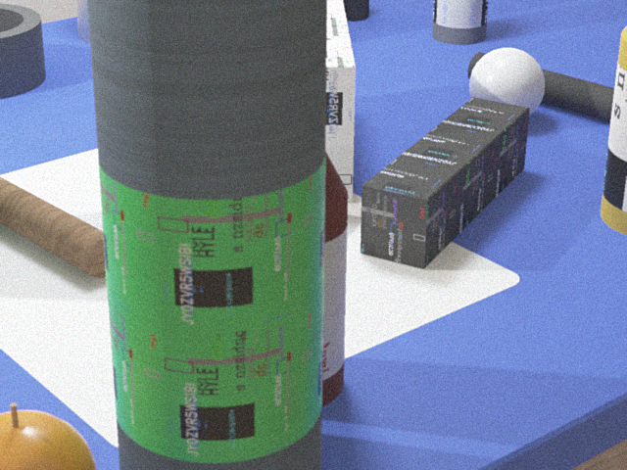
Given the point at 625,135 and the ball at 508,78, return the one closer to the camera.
The point at 625,135

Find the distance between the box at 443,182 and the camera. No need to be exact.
0.75 meters

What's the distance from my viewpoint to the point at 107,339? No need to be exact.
0.68 meters

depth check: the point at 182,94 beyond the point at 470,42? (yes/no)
No

